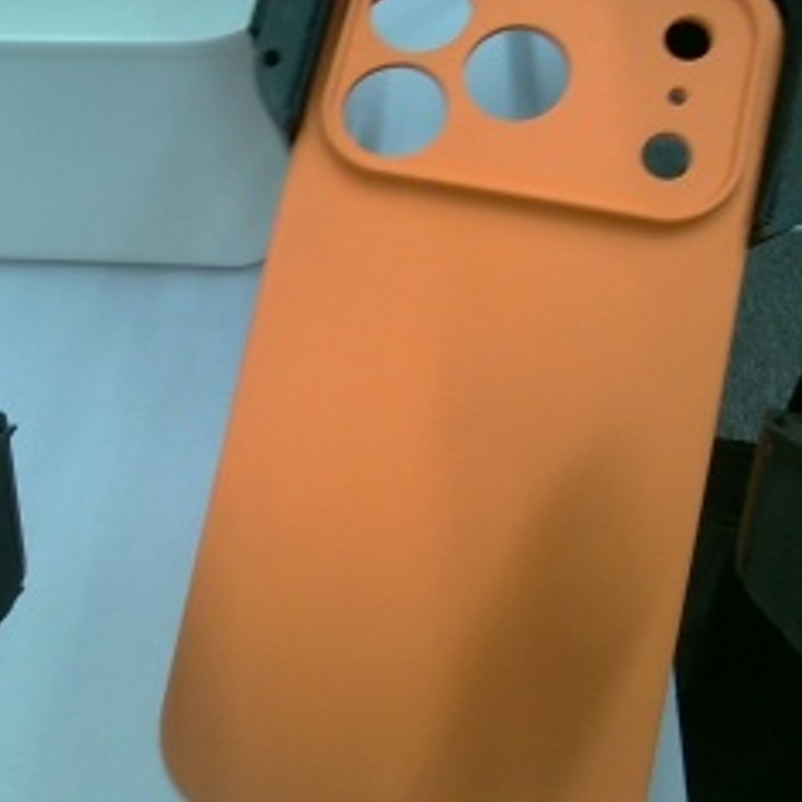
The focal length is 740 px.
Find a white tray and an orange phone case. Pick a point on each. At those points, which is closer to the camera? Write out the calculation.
White tray: pixel (22, 121), depth ≈ 22.2 cm
Orange phone case: pixel (428, 636), depth ≈ 10.2 cm
Depths: 10.2 < 22.2
Answer: orange phone case
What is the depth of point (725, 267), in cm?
10.3
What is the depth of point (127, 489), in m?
0.224
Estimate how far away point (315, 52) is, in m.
0.115
